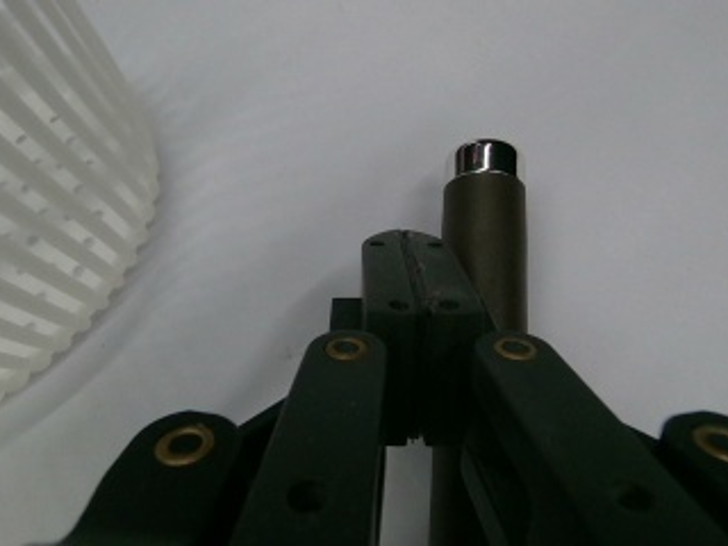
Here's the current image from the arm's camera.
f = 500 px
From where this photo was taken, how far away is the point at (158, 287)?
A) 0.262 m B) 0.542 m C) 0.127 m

C

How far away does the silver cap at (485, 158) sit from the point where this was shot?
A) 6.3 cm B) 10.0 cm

B

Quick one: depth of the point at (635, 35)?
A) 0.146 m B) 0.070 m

A

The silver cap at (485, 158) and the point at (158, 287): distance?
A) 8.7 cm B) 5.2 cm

A

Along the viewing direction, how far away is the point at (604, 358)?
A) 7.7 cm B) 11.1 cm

B

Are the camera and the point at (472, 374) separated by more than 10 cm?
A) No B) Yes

A

